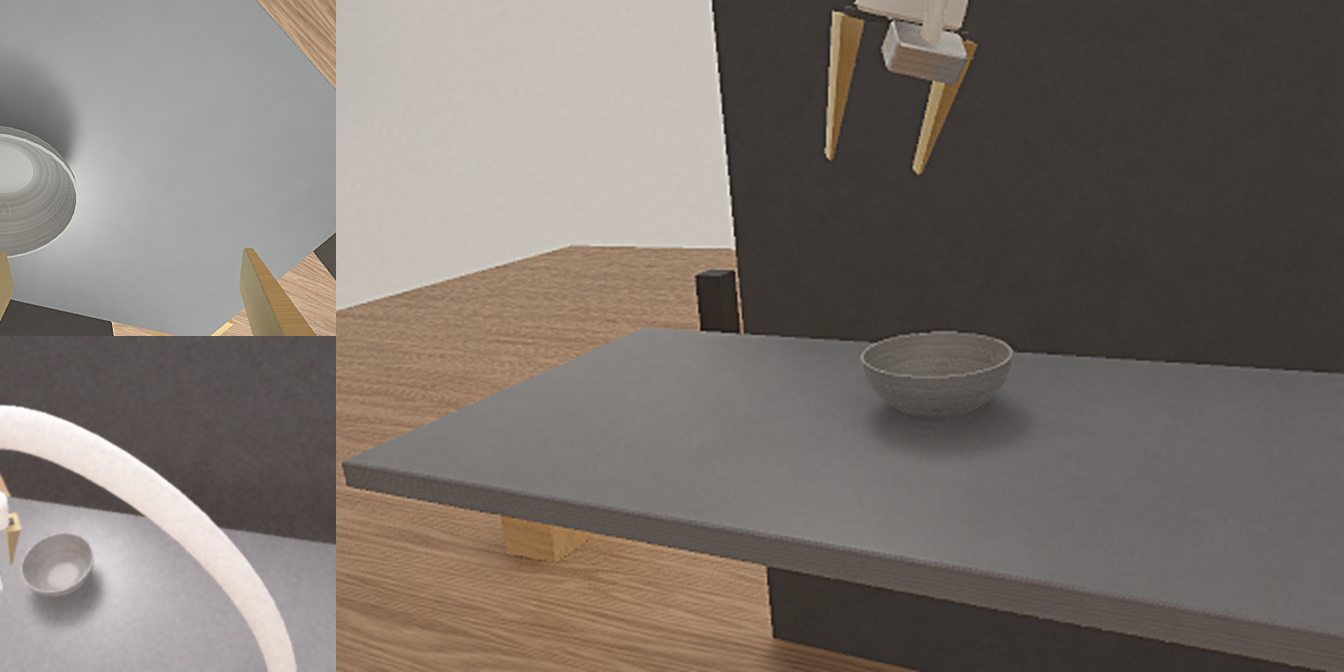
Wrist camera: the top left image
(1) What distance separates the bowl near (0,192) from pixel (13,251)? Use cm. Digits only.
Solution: 7.0
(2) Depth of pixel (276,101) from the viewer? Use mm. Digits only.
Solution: 426
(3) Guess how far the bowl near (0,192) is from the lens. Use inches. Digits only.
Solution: 15.3
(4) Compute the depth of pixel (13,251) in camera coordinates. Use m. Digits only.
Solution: 0.379
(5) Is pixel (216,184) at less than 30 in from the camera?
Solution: yep
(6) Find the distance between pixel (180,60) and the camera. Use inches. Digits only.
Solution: 14.3
